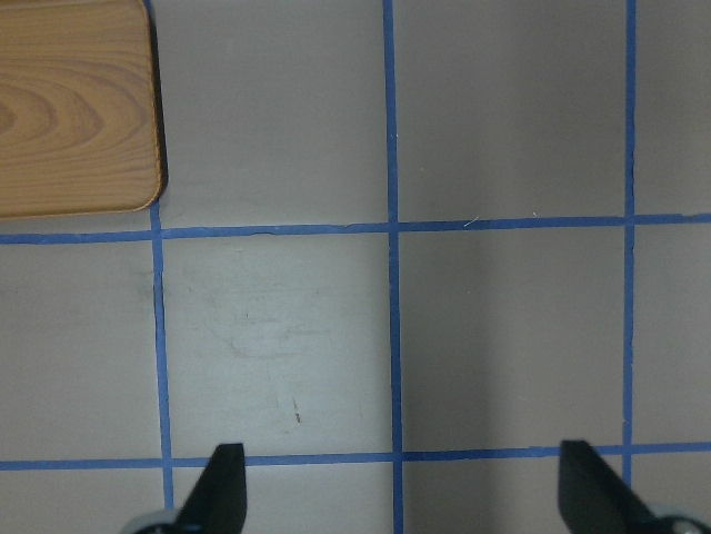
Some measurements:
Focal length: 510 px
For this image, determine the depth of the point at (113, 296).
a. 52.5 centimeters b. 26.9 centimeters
a. 52.5 centimeters

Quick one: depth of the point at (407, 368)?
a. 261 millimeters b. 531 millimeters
b. 531 millimeters

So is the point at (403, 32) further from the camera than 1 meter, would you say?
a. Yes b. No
b. No

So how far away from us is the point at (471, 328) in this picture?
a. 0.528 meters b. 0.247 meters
a. 0.528 meters

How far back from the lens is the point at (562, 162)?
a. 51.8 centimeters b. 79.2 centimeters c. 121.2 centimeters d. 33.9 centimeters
a. 51.8 centimeters

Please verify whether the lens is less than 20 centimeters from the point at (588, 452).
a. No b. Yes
b. Yes

